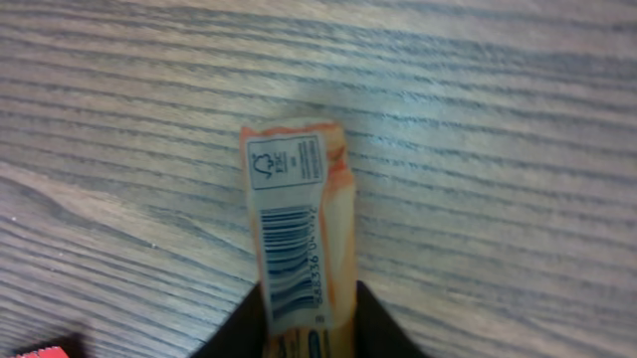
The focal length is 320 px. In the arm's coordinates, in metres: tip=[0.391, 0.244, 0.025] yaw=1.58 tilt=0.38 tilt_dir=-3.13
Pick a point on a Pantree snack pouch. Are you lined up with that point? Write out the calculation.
Pantree snack pouch: at (300, 178)
Going straight down, the gripper lands at: (315, 296)
Gap right in the picture ≈ -0.003 m
Gap up in the picture ≈ 0.036 m
Picture right, in the arm's axes = (cos(yaw), sin(yaw)) = (cos(1.58), sin(1.58)) = (-0.009, 1.000)
Picture up, in the arm's axes = (-sin(yaw), cos(yaw)) = (-1.000, -0.009)
Move = gap right × picture right + gap up × picture up = -0.003 × (-0.009, 1.000) + 0.036 × (-1.000, -0.009) = (-0.036, -0.003) m
Target = tip + move = (0.391, 0.244) + (-0.036, -0.003) = (0.355, 0.241) m
Distance to move = √((-0.036)² + (-0.003)²) = 0.036 m
Lined up (within 0.02 m)? 0.036 ≥ 0.02, so no
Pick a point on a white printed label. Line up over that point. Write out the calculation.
White printed label: at (286, 158)
Going straight down, the gripper lands at: (315, 296)
Gap right in the picture ≈ -0.006 m
Gap up in the picture ≈ 0.040 m
Picture right, in the arm's axes = (cos(yaw), sin(yaw)) = (cos(1.58), sin(1.58)) = (-0.009, 1.000)
Picture up, in the arm's axes = (-sin(yaw), cos(yaw)) = (-1.000, -0.009)
Move = gap right × picture right + gap up × picture up = -0.006 × (-0.009, 1.000) + 0.040 × (-1.000, -0.009) = (-0.040, -0.006) m
Target = tip + move = (0.391, 0.244) + (-0.040, -0.006) = (0.351, 0.238) m
Distance to move = √((-0.040)² + (-0.006)²) = 0.040 m
Lined up to begin with (within 0.02 m)? 0.040 ≥ 0.02, so no
